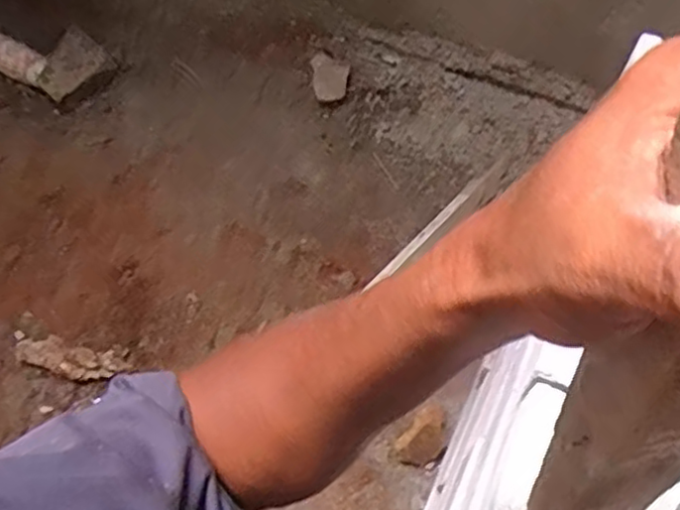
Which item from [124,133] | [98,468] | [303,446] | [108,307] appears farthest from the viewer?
[124,133]

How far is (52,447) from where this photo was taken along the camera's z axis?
0.911 ft

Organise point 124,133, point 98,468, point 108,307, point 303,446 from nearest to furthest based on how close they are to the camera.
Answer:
point 98,468
point 303,446
point 108,307
point 124,133

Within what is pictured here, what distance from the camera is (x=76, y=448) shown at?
27.4 centimetres

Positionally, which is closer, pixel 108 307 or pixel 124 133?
pixel 108 307

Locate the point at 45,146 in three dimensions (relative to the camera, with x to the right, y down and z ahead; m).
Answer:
(-0.647, -0.238, 1.467)

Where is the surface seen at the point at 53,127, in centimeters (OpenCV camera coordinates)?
(-64.4, -28.6, 150.2)

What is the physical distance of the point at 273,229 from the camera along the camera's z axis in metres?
1.515

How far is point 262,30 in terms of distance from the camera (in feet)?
5.443

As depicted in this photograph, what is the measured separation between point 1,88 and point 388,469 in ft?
3.883

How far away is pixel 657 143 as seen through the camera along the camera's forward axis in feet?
0.509

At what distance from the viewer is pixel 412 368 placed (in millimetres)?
253

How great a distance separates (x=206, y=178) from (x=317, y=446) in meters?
1.313

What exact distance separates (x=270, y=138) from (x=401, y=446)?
0.767m

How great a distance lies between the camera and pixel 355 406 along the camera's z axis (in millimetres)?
275

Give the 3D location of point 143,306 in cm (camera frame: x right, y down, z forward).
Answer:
(-41.4, 10.7, 140.7)

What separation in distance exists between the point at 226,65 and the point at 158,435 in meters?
1.437

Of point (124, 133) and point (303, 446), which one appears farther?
point (124, 133)

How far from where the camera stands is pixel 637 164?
154 millimetres

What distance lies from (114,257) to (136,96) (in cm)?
37.8

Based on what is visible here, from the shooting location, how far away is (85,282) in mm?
1398

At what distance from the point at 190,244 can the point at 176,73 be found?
0.411m

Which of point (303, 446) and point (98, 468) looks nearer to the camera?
point (98, 468)
